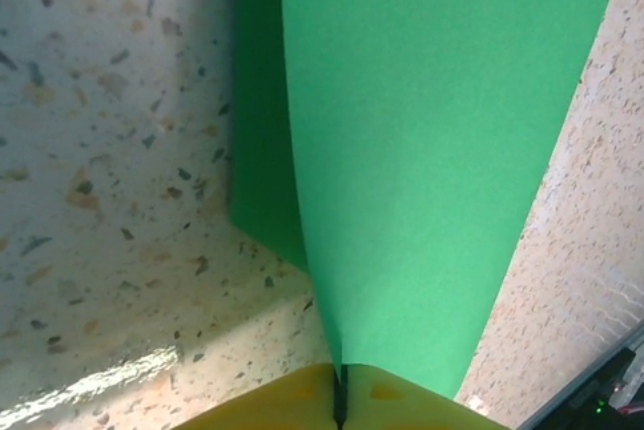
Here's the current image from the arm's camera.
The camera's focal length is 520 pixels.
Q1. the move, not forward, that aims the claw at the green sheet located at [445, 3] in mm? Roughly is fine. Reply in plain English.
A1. To center the green sheet located at [445, 3] on the tool axis, the gripper moves 17 mm to the right and 63 mm up.

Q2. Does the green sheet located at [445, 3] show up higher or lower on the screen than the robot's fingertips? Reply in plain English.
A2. The green sheet located at [445, 3] is higher in the frame.

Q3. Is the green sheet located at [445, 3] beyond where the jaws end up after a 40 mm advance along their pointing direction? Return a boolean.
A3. false

